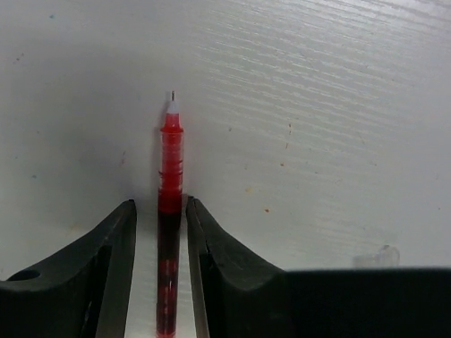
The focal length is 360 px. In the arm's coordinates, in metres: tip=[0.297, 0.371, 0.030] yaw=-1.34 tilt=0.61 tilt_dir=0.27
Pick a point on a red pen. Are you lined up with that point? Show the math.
Red pen: pixel (170, 154)
Spot straight below the gripper: (161, 207)
Offset right in the picture ~ 0.005 m
Offset up in the picture ~ 0.024 m
Picture right, in the arm's axes = (cos(yaw), sin(yaw)) = (cos(-1.34), sin(-1.34)) = (0.229, -0.973)
Picture up, in the arm's axes = (-sin(yaw), cos(yaw)) = (0.973, 0.229)
Move = offset right * picture right + offset up * picture up = 0.005 * (0.229, -0.973) + 0.024 * (0.973, 0.229) = (0.024, 0.001) m
Target = tip + move = (0.297, 0.371) + (0.024, 0.001) = (0.321, 0.372) m
Distance to move = sqrt(0.024**2 + 0.001**2) = 0.024 m
Lined up (within 0.02 m)? 0.024 >= 0.02, so no
